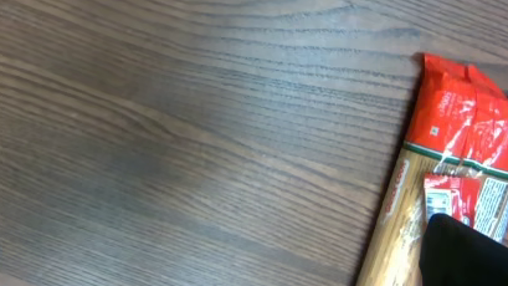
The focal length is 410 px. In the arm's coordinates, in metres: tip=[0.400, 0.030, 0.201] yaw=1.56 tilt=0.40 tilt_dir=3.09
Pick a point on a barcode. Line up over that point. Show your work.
Barcode: at (437, 197)
Spot straight below the gripper: (196, 123)
Gap right in the picture ~ 0.161 m
Gap up in the picture ~ -0.044 m
Picture right, in the arm's axes = (cos(yaw), sin(yaw)) = (cos(1.56), sin(1.56)) = (0.011, 1.000)
Picture up, in the arm's axes = (-sin(yaw), cos(yaw)) = (-1.000, 0.011)
Move = gap right * picture right + gap up * picture up = 0.161 * (0.011, 1.000) + (-0.044) * (-1.000, 0.011) = (0.046, 0.161) m
Target = tip + move = (0.400, 0.030) + (0.046, 0.161) = (0.446, 0.191) m
Length of the move = sqrt(0.046**2 + 0.161**2) = 0.167 m
Already lined up (within 0.02 m)? 0.167 >= 0.02, so no
